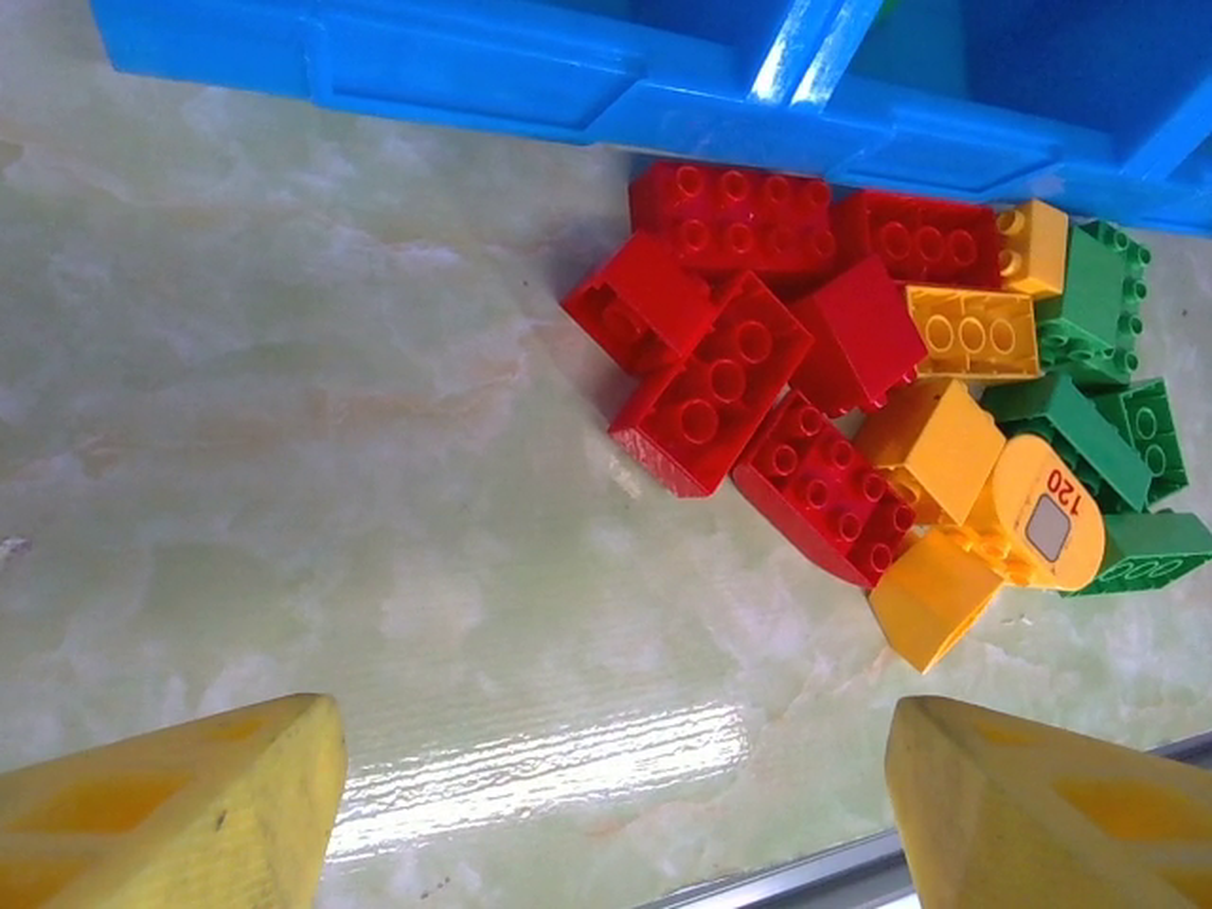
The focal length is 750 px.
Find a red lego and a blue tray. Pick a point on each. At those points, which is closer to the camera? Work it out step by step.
Red lego: pixel (692, 415), depth ≈ 21.8 cm
Blue tray: pixel (1070, 103), depth ≈ 26.4 cm
Depths: 21.8 < 26.4
Closer: red lego
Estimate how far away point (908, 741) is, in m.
0.091
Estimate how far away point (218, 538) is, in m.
0.182
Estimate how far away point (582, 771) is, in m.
0.216
